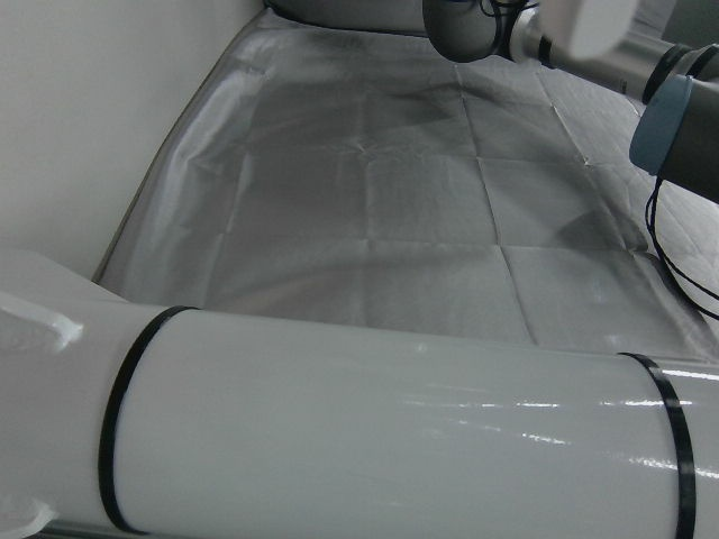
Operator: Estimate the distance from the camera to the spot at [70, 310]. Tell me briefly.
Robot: It's 27.8 centimetres away.
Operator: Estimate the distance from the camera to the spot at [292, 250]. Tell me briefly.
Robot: It's 64.7 centimetres away.
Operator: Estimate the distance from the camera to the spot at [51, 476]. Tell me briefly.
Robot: It's 24.8 centimetres away.
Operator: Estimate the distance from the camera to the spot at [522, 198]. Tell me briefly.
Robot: It's 76.3 centimetres away.
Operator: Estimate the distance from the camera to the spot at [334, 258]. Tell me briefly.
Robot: It's 64.2 centimetres away.
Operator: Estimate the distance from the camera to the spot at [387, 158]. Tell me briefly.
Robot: It's 80.9 centimetres away.
